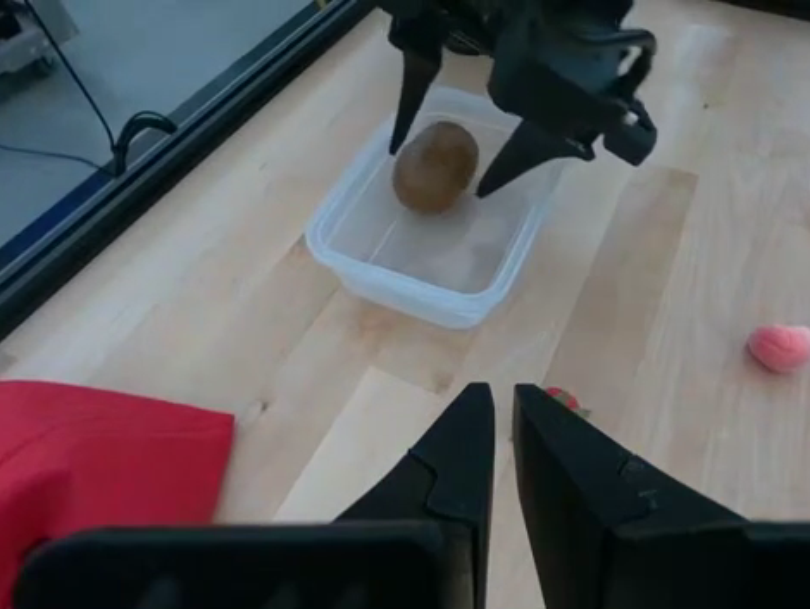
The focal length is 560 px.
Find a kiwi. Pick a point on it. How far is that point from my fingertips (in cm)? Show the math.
Where the fingertips would meet: pixel (507, 414), depth ≈ 11.0 cm
Kiwi: pixel (438, 157), depth ≈ 35.8 cm
Forward = object depth − fingertip depth = 35.8 − 11.0 = 24.8 cm
Right of the fingertips ≈ -2.1 cm
Down from the fingertips ≈ -12.1 cm
Straight-line distance = √(forward² + right² + down²) = √(24.8² + (-2.1)² + (-12.1)²) = 27.7 cm
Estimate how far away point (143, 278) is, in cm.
35.5
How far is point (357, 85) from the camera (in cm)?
47.9
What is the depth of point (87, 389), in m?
0.280
